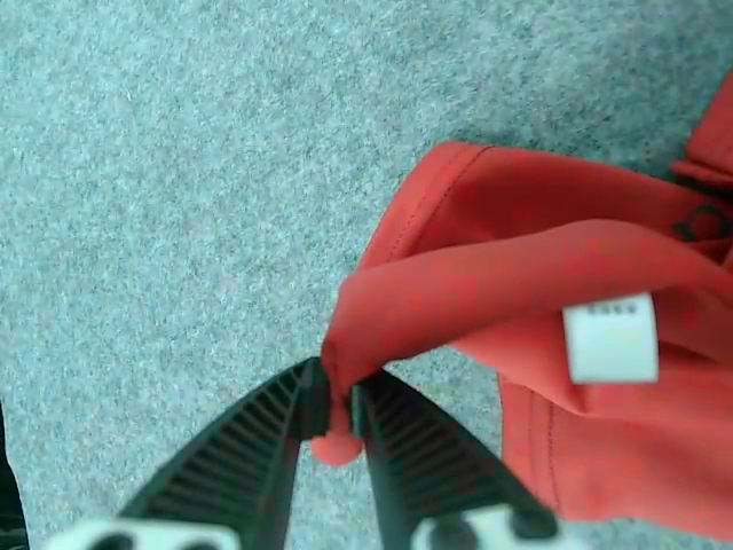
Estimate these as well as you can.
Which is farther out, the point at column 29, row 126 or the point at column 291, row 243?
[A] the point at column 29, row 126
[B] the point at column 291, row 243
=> [A]
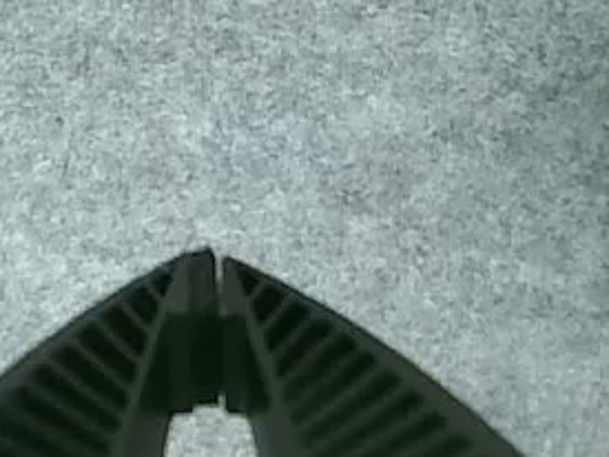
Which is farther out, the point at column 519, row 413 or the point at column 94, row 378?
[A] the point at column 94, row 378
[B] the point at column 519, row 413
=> [B]
